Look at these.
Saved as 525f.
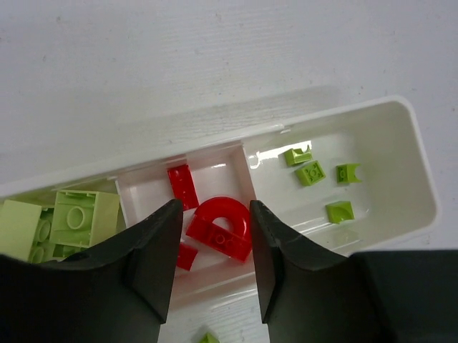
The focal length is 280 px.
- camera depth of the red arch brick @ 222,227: 8 in
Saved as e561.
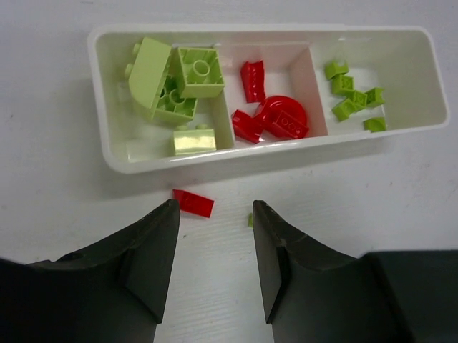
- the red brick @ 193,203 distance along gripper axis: 2 in
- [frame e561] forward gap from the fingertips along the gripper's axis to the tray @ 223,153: 2 in
